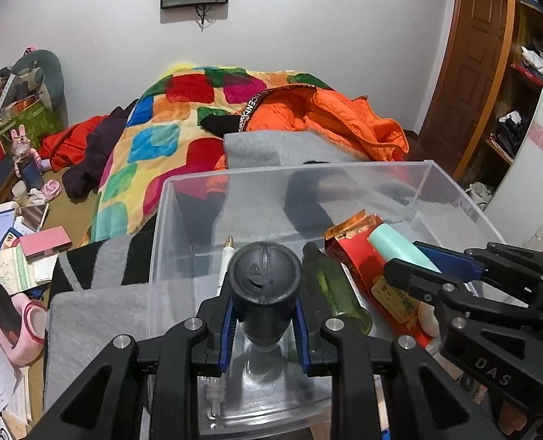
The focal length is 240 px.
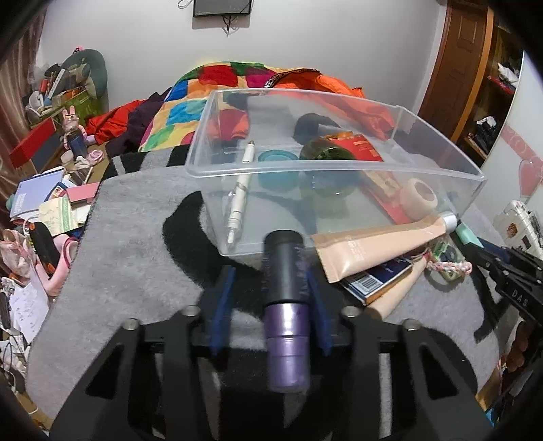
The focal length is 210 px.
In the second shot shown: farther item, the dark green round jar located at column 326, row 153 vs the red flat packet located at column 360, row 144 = the red flat packet
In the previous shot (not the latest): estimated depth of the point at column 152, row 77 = 1.227 m
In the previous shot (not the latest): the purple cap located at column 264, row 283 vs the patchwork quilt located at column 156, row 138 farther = the patchwork quilt
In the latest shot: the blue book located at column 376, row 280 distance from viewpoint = 0.111 m
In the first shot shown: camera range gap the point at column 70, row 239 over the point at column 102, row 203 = 0.075 m
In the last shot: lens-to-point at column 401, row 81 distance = 1.507 m
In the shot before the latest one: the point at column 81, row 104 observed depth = 1.134 m
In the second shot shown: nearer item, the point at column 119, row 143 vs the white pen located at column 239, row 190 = the white pen located at column 239, row 190
